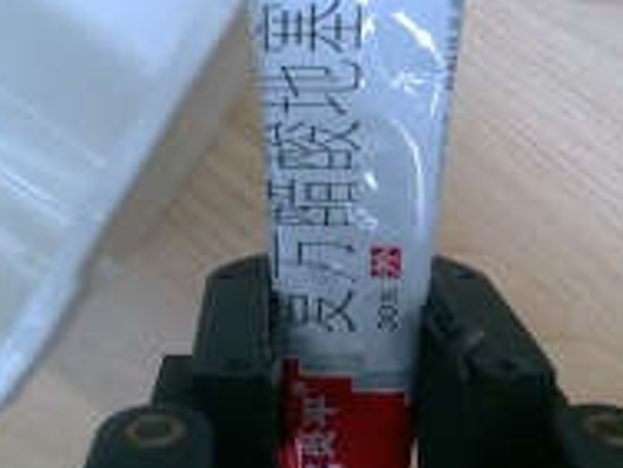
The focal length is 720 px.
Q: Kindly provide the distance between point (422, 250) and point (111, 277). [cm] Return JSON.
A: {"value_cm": 20.3}
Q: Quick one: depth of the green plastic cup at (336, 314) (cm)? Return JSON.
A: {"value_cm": null}
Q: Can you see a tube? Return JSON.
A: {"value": true}
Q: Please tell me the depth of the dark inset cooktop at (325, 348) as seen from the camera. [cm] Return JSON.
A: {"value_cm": null}
